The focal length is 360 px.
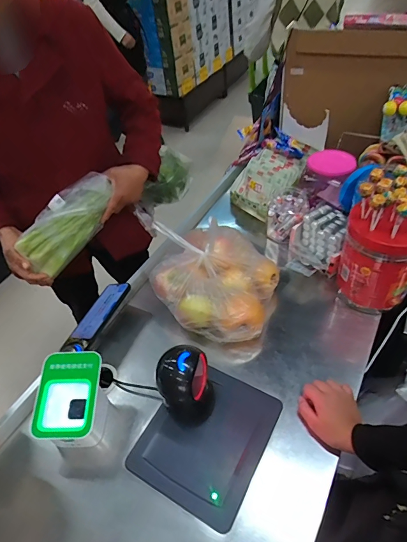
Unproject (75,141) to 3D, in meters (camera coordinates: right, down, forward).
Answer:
(-0.308, -0.313, 0.862)

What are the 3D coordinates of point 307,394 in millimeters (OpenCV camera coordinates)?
(184, 219, 635)

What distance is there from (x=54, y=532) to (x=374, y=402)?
717 millimetres

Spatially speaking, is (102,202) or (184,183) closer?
(102,202)

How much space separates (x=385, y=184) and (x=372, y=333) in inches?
11.65

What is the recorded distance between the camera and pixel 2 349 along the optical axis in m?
1.580

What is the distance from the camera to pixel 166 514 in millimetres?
545

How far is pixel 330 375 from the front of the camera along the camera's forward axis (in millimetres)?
679

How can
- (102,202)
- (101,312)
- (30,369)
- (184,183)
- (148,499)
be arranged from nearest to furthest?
(148,499) < (101,312) < (102,202) < (184,183) < (30,369)

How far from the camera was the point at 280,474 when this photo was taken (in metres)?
0.582

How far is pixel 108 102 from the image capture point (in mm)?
902

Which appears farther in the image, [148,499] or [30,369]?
[30,369]

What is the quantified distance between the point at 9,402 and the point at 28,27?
4.889ft

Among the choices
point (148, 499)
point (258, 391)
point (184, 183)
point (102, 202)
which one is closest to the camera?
point (148, 499)

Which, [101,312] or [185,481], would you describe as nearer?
[185,481]

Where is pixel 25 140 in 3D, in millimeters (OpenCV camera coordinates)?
(-418, -307, 841)

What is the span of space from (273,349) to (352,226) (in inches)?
11.21

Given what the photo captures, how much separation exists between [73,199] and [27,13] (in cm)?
36.5

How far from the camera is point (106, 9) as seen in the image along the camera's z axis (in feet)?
7.434

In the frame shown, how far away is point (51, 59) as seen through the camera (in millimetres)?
753

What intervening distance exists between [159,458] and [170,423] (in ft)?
0.199

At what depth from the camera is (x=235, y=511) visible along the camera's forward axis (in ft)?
1.793

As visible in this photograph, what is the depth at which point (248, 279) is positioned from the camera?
2.496ft
